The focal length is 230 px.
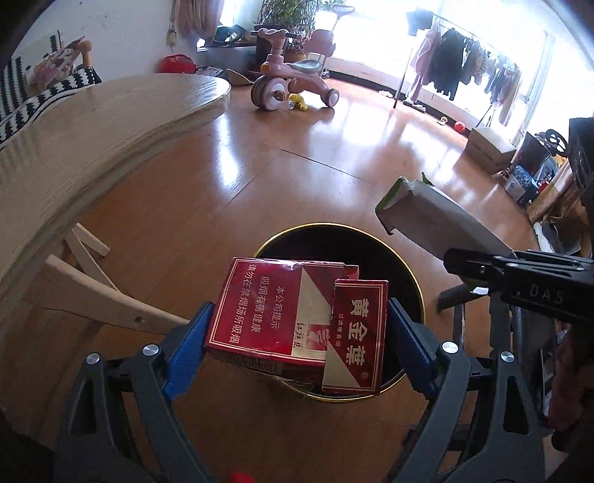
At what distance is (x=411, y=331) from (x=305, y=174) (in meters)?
0.80

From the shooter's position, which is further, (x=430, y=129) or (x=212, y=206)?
(x=430, y=129)

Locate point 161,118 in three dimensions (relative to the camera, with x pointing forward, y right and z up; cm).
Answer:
(10.9, -8.5, 7.7)

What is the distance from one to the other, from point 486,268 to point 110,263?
29.42 inches

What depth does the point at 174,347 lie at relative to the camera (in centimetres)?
7.2

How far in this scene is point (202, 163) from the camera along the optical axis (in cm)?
79.6

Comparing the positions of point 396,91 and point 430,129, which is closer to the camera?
point 430,129

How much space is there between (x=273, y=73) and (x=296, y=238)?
3.895 ft

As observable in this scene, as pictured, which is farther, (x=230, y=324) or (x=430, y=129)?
(x=430, y=129)

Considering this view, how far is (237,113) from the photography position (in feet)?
3.77

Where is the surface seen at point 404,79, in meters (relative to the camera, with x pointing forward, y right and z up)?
(1.899, 1.220, 1.844)

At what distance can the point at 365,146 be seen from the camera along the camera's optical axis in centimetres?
108.9

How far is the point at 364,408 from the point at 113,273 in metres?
0.70

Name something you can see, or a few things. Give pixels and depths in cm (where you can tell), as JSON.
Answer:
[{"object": "clothes rack", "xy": [457, 67]}, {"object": "carton", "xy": [438, 223], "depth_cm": 14.4}, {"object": "cardboard box", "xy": [490, 145]}, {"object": "light wooden table", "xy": [93, 141]}, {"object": "pink tricycle", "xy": [286, 82], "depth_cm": 116.0}, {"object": "smaller pack", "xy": [356, 334], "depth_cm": 9.1}]

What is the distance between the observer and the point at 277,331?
3.84 inches

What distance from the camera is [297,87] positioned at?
1410 mm

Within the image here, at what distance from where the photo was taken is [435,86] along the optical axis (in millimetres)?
1503

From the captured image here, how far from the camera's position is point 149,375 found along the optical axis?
2.09 inches
